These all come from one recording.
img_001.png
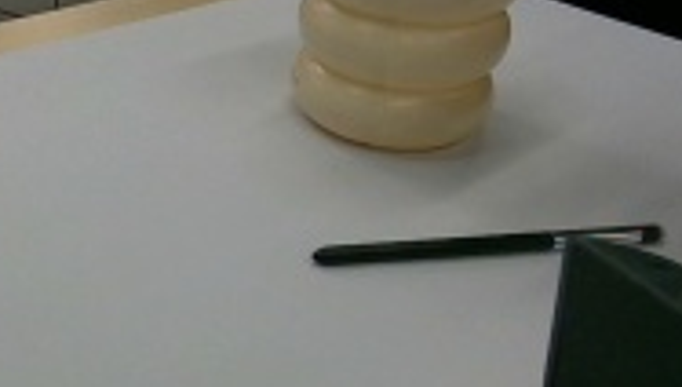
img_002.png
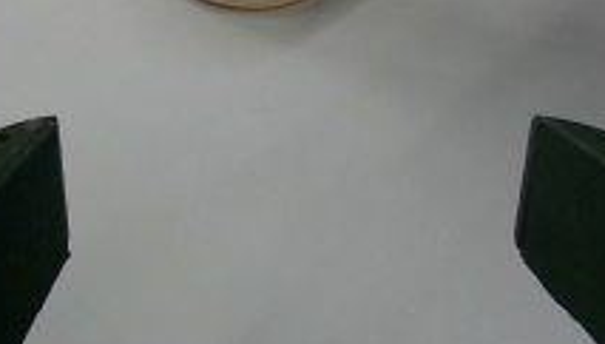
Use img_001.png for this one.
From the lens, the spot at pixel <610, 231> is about 14.7 inches away.
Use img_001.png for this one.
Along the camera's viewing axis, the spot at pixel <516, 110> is 18.4 inches out.
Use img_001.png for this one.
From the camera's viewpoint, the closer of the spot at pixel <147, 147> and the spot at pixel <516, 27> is the spot at pixel <147, 147>.
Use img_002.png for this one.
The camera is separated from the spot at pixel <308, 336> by 8.5 inches.
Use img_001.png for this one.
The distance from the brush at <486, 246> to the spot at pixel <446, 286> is 1.3 inches.
